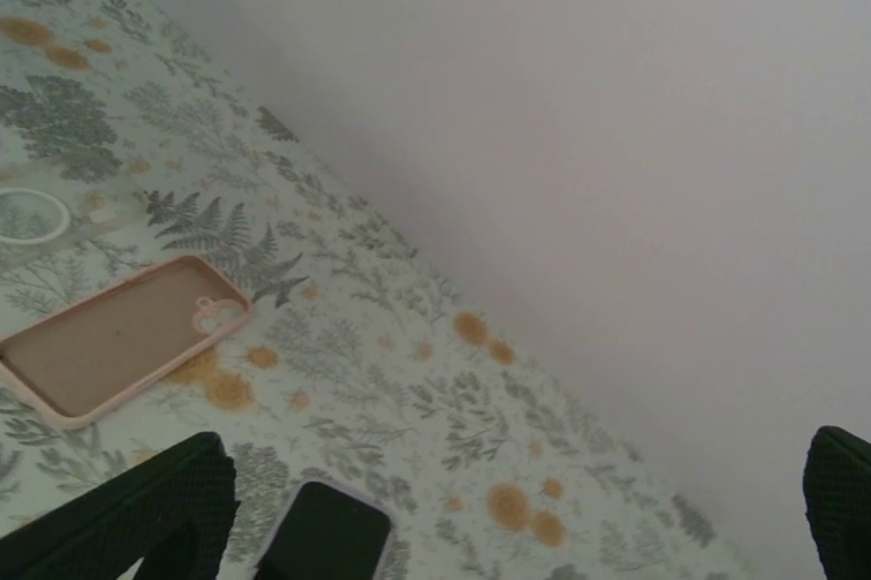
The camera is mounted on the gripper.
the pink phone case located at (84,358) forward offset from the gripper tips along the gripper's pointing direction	9.1 in
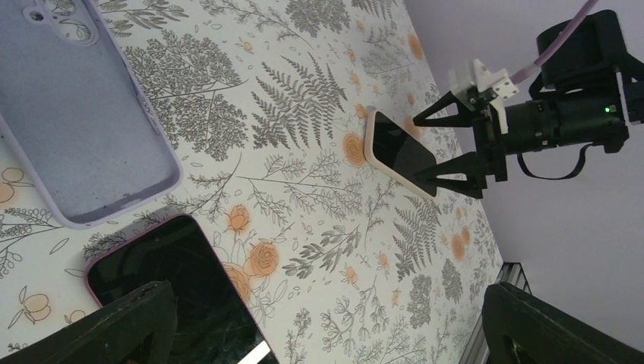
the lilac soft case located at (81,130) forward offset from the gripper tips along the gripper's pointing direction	4.7 in
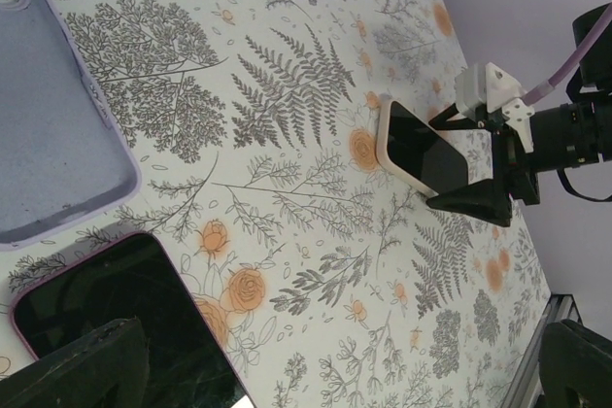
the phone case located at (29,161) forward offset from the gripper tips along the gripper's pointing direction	4.4 in
